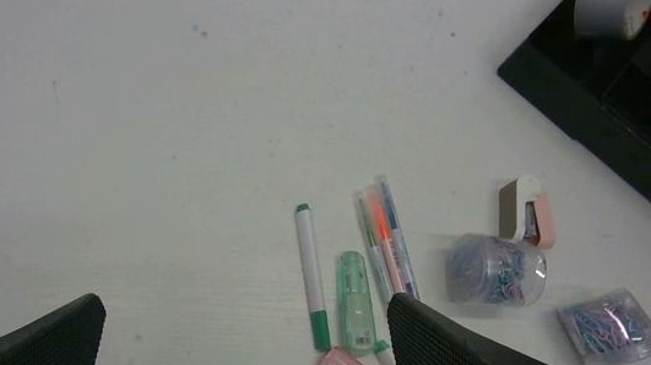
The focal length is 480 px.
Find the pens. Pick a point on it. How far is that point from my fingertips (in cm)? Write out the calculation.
Where the fingertips would meet: at (240, 329), depth: about 14.8 cm
Pens: at (310, 273), depth: about 39.3 cm
Ahead = object depth - fingertip depth = 39.3 - 14.8 = 24.5 cm
Right of the fingertips: about 4.4 cm
Down from the fingertips: about -0.5 cm
Distance = sqrt(ahead^2 + right^2 + down^2) = sqrt(24.5^2 + 4.4^2 + (-0.5)^2) = 24.9 cm
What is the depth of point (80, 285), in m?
0.365
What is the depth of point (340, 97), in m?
0.452
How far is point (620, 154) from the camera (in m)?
0.456
